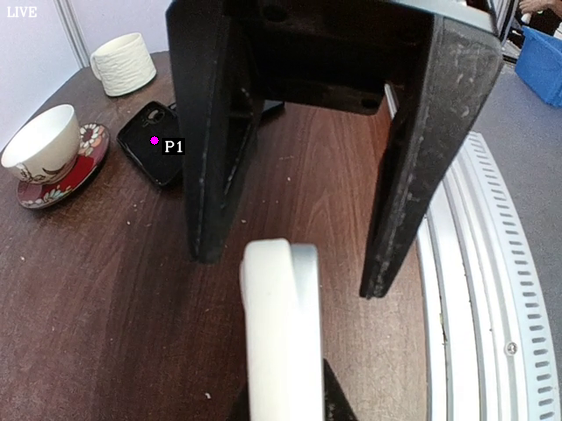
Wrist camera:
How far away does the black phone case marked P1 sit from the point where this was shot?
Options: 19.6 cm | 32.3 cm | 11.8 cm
32.3 cm
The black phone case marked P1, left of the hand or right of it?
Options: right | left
left
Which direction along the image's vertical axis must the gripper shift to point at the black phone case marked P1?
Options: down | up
up
